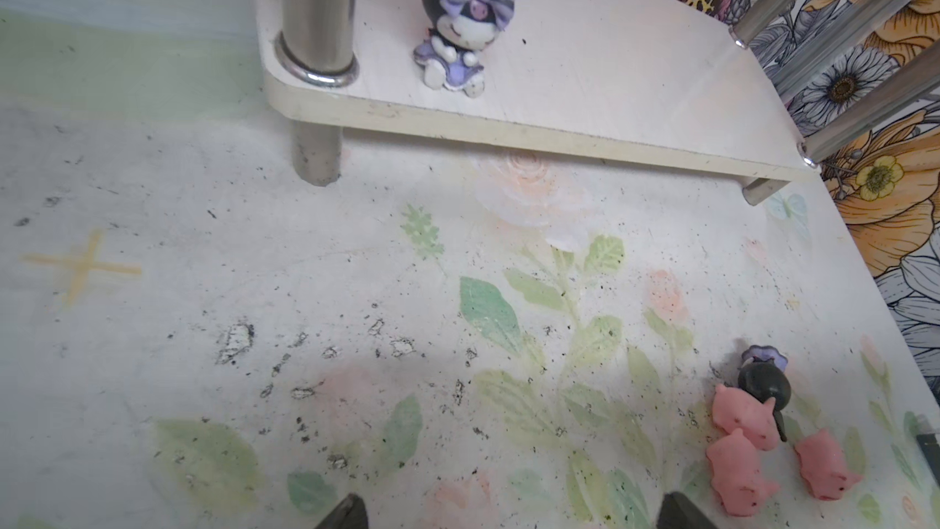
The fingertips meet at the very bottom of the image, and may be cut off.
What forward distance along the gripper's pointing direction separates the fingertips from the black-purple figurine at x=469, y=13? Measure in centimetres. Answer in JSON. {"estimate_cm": 12.4}
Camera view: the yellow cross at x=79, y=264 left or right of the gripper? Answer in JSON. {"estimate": "left"}
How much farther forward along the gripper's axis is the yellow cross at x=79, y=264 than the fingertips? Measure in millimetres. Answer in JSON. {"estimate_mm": 78}
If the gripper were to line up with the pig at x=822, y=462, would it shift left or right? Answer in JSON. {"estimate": "right"}
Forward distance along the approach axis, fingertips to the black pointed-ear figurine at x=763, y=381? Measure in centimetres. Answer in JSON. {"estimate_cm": 15.8}
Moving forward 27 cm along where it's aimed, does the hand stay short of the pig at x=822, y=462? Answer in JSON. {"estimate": false}
